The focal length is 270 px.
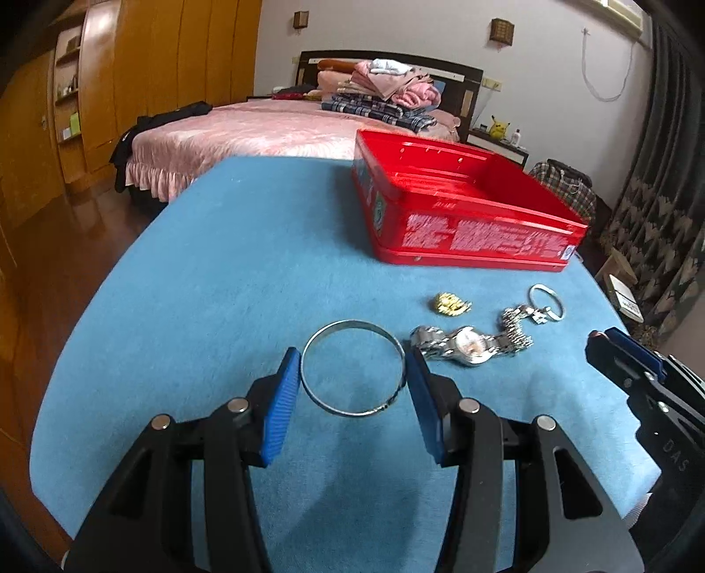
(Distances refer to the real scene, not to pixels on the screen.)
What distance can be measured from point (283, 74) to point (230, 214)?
3415 mm

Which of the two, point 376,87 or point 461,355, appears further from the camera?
point 376,87

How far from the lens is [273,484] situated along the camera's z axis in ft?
0.32

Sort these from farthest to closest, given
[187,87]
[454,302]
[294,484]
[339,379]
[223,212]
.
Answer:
1. [187,87]
2. [223,212]
3. [454,302]
4. [339,379]
5. [294,484]

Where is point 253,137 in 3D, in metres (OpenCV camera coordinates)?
(-0.294, -0.443, 0.661)

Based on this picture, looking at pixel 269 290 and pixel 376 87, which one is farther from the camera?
pixel 376 87

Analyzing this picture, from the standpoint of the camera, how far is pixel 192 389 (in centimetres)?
12.5

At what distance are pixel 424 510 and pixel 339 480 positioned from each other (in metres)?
0.04

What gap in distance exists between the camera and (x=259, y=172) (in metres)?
0.36

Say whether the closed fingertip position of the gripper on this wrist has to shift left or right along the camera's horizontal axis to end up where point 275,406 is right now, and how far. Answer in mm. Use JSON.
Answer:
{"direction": "left", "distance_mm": 26}

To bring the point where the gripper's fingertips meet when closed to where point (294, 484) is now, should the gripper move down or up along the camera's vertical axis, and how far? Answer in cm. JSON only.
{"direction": "down", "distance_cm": 5.5}

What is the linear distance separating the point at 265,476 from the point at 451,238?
0.691 feet

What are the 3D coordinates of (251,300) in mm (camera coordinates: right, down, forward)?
(-72, 8, 179)

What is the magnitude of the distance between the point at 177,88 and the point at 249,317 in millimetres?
3371

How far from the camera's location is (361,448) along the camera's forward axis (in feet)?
0.38

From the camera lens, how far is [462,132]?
1.88 metres

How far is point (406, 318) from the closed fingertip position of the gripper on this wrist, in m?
0.07

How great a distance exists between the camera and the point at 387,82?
3.479 feet

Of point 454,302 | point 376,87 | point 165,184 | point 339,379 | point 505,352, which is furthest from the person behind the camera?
point 376,87

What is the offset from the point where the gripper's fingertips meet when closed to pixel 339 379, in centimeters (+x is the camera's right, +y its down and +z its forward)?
(-0.8, 1.5, 1.4)

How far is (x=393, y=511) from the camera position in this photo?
93 millimetres

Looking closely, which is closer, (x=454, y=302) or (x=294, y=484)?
(x=294, y=484)

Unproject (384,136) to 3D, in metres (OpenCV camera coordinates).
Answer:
(0.044, -0.220, 0.344)

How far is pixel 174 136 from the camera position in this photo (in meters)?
0.79

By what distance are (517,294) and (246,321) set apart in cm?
22.8

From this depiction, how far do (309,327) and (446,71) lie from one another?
256.9 centimetres

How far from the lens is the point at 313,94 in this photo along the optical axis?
1917 mm
